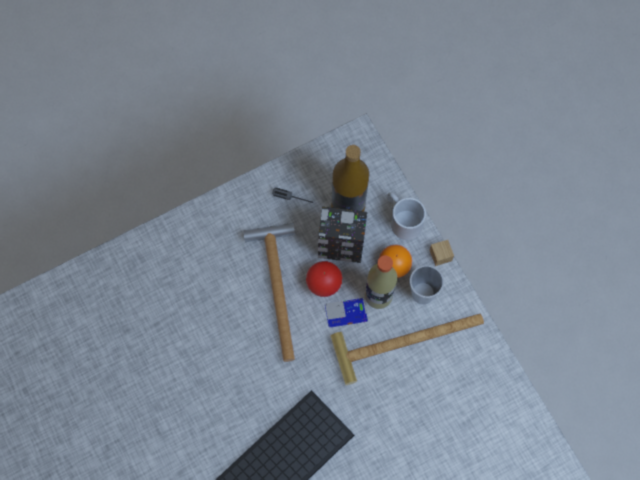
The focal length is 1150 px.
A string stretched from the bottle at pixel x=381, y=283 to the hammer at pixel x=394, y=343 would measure 0.17 meters.
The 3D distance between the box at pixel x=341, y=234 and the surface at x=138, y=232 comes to 0.47 meters.
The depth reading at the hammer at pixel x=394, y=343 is 2.42 meters.
